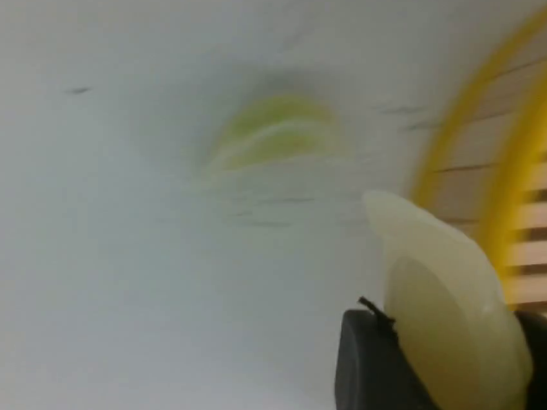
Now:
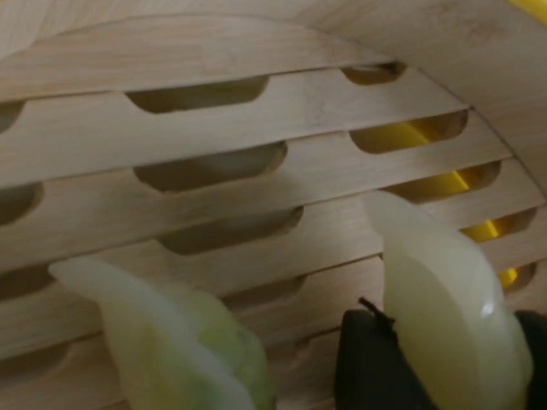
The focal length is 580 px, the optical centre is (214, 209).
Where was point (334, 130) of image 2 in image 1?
out of view
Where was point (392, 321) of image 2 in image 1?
on the gripper
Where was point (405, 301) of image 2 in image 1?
moved
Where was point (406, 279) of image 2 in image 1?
moved
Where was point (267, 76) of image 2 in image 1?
out of view
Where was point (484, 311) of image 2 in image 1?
moved
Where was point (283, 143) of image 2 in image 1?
out of view
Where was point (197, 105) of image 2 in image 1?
out of view
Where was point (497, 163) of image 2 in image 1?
out of view
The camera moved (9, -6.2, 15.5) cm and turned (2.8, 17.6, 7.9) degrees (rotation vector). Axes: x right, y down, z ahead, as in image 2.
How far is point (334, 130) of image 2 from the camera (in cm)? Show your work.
Same point in image 1: out of view, so can't triangulate
Depth ≈ 12.8 cm
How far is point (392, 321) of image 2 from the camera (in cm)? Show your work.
Same point in image 1: it moves with the camera, so can't triangulate
Depth ≈ 11.1 cm
